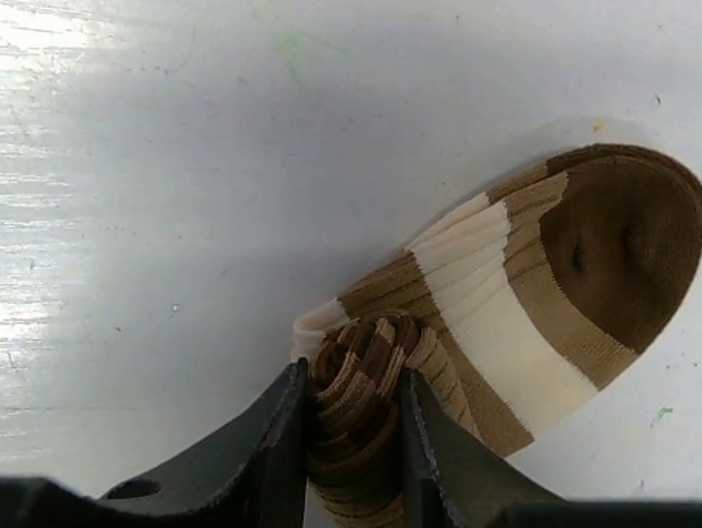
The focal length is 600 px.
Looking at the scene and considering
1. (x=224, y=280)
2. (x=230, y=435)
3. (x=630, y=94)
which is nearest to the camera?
(x=230, y=435)

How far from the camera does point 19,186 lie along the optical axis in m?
0.133

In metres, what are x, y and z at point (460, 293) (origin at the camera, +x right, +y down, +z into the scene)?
(0.030, 0.008, 0.163)

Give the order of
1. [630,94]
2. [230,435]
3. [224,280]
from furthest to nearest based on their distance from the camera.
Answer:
[630,94], [224,280], [230,435]

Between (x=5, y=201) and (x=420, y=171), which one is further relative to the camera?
(x=420, y=171)

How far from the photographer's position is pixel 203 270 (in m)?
0.149

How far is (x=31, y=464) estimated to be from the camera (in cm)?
14.7

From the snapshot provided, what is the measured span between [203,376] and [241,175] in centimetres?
5.2

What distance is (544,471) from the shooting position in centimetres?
19.7

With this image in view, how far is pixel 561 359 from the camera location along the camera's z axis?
17.8cm

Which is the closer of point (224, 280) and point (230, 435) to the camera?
point (230, 435)

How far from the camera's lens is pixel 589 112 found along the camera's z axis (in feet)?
0.557

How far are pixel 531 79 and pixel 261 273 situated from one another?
8.8 cm

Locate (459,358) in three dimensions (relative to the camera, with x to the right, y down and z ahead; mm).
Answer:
(30, 27, 166)

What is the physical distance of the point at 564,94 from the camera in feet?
0.545

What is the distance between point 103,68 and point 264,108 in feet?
0.114

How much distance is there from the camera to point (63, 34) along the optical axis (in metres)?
0.129

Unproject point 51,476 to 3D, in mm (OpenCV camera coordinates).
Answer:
(-75, 53, 149)

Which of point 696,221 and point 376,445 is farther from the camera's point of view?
point 696,221

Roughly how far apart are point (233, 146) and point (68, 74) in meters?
0.037

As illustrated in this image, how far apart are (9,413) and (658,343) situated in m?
0.194

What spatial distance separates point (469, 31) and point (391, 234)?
0.179 feet

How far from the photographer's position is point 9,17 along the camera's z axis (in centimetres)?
12.6
